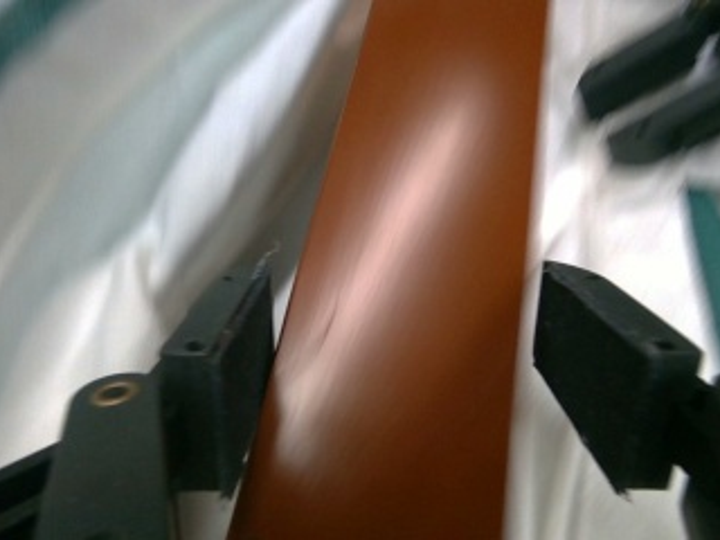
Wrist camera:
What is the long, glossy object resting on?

Pale, rumpled fabric.

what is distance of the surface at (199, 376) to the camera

About 2.6 in.

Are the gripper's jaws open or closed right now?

They are open.

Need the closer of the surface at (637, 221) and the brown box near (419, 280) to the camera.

The brown box near (419, 280).

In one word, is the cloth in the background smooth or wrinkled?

Wrinkled

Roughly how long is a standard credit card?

A standard credit card is about 8.6 centimetres long.

